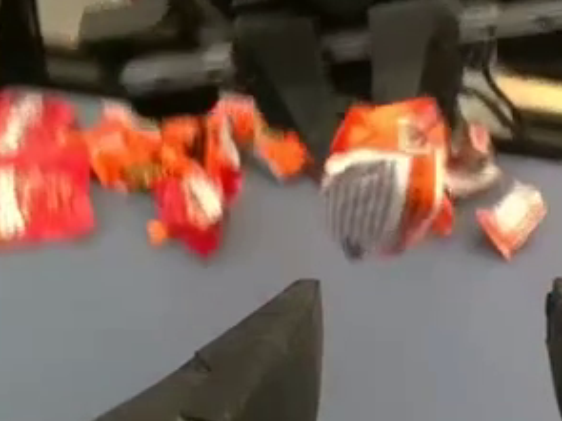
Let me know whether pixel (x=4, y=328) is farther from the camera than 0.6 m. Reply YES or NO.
NO
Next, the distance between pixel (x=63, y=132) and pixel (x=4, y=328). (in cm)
Estimated: 17.8 cm.
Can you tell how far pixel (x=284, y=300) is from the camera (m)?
Close to 0.096 m.
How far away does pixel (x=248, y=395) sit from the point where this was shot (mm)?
Maybe 67 mm.
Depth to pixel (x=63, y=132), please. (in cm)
Approximately 48.3 cm.
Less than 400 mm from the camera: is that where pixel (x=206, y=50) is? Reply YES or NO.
YES
